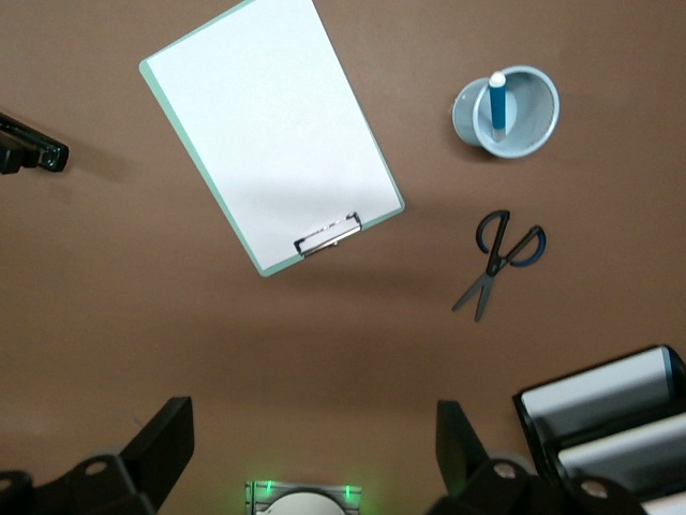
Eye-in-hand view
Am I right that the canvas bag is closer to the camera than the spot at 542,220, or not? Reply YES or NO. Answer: not in view
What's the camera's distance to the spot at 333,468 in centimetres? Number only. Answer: 68.6
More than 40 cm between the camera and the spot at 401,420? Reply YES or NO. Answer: YES
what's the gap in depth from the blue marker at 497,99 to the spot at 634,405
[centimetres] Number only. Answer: 19.2
